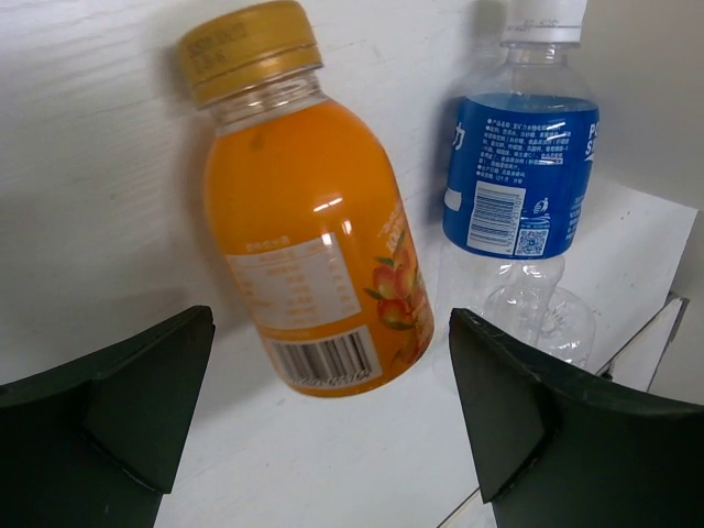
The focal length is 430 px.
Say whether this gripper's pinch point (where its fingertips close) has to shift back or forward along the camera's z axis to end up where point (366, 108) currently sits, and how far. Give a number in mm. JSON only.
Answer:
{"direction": "forward", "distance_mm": 34}

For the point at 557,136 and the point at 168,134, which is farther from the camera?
the point at 557,136

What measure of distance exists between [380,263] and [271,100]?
5.6 cm

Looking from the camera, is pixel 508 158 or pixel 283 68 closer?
pixel 283 68

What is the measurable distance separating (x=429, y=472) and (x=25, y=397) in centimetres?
36.8

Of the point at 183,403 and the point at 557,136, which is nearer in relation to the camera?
the point at 183,403

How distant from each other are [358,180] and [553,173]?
10.9cm

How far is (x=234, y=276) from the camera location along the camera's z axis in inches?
5.39

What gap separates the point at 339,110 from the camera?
12.8 cm

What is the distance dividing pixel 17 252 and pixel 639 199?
479 millimetres

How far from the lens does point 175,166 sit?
14.7cm

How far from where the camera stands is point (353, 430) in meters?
0.28

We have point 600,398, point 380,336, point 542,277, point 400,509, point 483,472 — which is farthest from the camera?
point 400,509

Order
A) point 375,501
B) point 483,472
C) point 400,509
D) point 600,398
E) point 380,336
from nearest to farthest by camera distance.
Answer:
point 600,398 → point 483,472 → point 380,336 → point 375,501 → point 400,509

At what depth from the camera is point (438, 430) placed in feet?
1.16

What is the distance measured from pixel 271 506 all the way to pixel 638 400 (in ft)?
0.80

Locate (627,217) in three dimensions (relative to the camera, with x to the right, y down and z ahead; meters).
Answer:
(0.272, -0.049, 0.410)

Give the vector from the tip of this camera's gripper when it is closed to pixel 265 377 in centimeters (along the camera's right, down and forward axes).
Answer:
(-3.3, 3.7, 6.4)

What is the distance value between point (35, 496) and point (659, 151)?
9.92 inches

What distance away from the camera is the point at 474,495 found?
470 mm

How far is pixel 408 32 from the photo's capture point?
0.592ft

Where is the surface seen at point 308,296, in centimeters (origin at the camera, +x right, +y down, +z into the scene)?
(-1.0, 0.8, 12.7)

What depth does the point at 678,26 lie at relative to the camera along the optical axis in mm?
171

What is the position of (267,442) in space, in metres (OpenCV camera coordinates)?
(-0.041, 0.095, 0.234)

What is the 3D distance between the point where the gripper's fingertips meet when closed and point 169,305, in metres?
0.06

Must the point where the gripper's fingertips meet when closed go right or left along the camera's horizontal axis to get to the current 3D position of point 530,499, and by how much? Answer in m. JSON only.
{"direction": "right", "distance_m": 0.042}

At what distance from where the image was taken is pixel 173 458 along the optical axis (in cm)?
11.8
